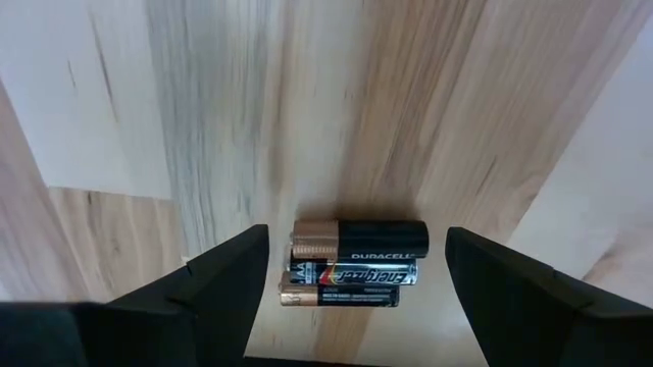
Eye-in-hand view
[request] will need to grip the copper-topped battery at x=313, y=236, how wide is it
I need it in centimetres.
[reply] 1.6 cm
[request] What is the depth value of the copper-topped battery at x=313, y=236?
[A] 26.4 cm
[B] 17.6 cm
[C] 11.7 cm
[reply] [C] 11.7 cm
